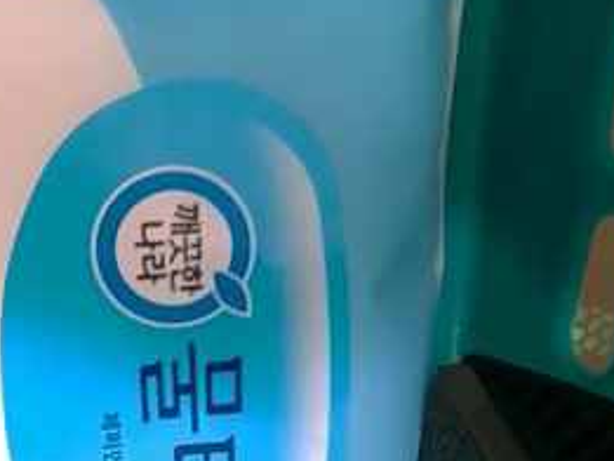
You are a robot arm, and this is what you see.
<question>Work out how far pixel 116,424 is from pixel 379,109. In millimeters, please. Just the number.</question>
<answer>53</answer>
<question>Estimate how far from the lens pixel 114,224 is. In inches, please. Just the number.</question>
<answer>4.4</answer>
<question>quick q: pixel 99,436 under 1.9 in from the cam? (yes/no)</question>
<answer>no</answer>
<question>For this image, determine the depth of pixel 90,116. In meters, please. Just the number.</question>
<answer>0.111</answer>
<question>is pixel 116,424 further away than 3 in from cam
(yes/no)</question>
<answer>yes</answer>
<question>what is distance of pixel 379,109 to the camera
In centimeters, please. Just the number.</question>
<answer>12.1</answer>
